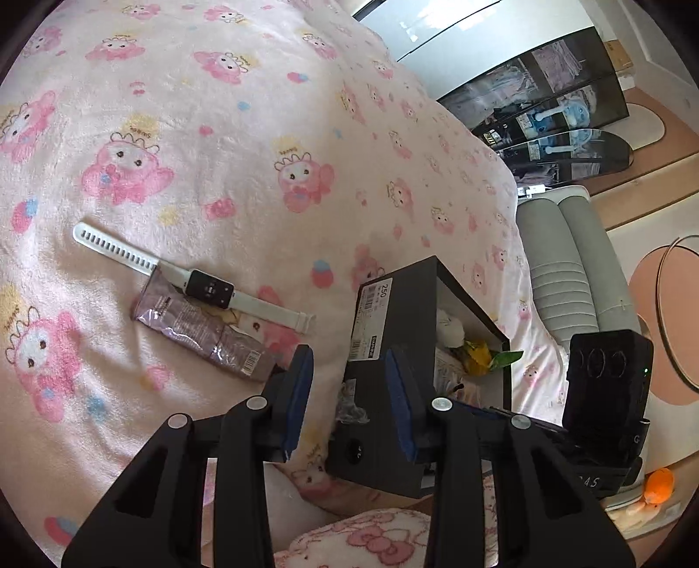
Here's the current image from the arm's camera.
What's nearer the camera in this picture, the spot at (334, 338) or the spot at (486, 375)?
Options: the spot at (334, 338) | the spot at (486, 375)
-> the spot at (334, 338)
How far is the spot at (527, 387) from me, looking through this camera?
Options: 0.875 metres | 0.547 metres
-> 0.547 metres
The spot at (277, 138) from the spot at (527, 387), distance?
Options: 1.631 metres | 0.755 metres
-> 0.755 metres
